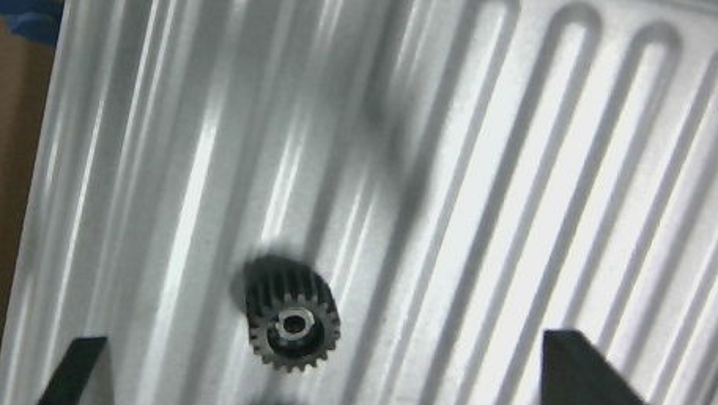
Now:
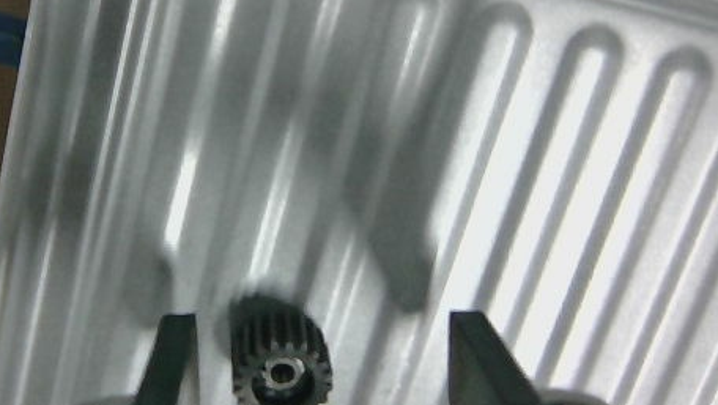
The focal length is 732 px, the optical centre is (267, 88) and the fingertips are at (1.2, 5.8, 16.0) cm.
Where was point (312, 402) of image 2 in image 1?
[322, 349]
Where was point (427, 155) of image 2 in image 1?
[425, 122]
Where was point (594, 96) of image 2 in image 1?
[576, 67]
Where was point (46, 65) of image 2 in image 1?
[80, 43]
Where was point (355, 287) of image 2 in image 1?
[359, 246]
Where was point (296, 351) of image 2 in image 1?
[307, 302]
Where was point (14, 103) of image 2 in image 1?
[52, 78]
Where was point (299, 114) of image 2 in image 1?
[309, 86]
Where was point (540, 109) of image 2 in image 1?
[528, 79]
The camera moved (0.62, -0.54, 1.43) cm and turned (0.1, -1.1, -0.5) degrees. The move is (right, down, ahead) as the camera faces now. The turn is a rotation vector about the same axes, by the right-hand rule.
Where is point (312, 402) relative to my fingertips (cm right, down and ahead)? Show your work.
Match in image 1: (322, 349)
Lens distortion: small
Without the rotation = (322, 349) rotated by (-0.1, 1.1, 0.5) degrees = (334, 351)
Parallax in y = 351 − 402 = -51 px
Pixels from centre = 351 − 88 = 263 px
Depth = (focal length × move down − pixels from centre × move ahead) / parallax = (732 × (-0.54) − 263 × 1.43) / (-51) = (-395.28 − 376.09) / (-51) = -771.37 / (-51) = 15.1 cm
Right of the camera = (x − centre x) × depth / focal length = (312 − 267) × 15.1 / 732 = 0.9 cm
Down from the camera = (y − centre y) × depth / focal length = (402 − 88) × 15.1 / 732 = 6.5 cm
From the fingertips = (right, down, depth) − fingertips = (0.9, 6.5, 15.1) − (1.2, 5.8, 16.0) = (-0.3, 0.7, -0.9) cm
Is that point where the fingertips would close? yes
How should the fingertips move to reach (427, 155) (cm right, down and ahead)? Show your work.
Match in image 1: (425, 122)
Lens distortion: small
Without the rotation = (425, 122) rotated by (-0.1, 1.1, 0.5) degrees = (439, 125)
Parallax in y = 125 − 155 = -30 px
Pixels from centre = 125 − 88 = 37 px
Depth = (focal length × move down − pixels from centre × move ahead) / parallax = (732 × (-0.54) − 37 × 1.43) / (-30) = (-395.28 − 52.91) / (-30) = -448.19 / (-30) = 14.9 cm
Right of the camera = (x − centre x) × depth / focal length = (427 − 267) × 14.9 / 732 = 3.3 cm
Down from the camera = (y − centre y) × depth / focal length = (155 − 88) × 14.9 / 732 = 1.4 cm
From the fingertips = (right, down, depth) − fingertips = (3.3, 1.4, 14.9) − (1.2, 5.8, 16.0) = (2.1, -4.4, -1.1) cm
Is that point where the fingertips would close? no
